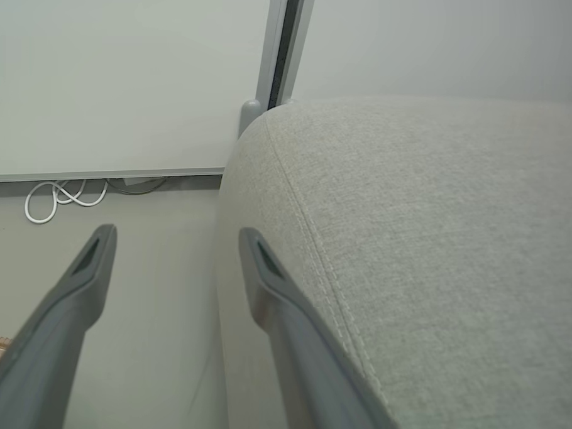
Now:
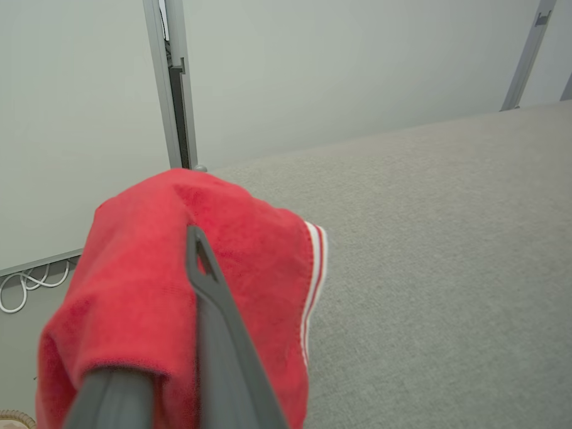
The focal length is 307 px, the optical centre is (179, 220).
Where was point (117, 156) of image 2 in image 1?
[195, 63]
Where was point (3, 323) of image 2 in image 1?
[25, 232]
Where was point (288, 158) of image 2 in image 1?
[460, 102]
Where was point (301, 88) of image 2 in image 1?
[458, 26]
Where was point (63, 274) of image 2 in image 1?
[99, 195]
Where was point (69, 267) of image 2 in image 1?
[107, 188]
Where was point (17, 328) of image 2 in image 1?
[39, 241]
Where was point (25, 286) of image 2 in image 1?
[56, 198]
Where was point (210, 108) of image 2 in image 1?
[333, 23]
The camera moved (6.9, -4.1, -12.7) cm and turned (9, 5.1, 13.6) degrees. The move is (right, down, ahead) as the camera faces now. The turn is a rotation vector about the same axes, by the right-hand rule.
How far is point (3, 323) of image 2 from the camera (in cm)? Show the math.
Same point in image 1: (25, 232)
Lens distortion: small
With the camera's turn undone = (25, 232) rotated by (-9, -5.1, -13.6) degrees = (-2, 325)
Parallax in x = -2 − 3 = -5 px, too small to triangulate
Depth by eye ≈ 75.6 cm
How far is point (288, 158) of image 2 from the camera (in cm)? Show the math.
Same point in image 1: (460, 102)
Lens distortion: too large to triangulate
Depth by eye ≈ 49.6 cm
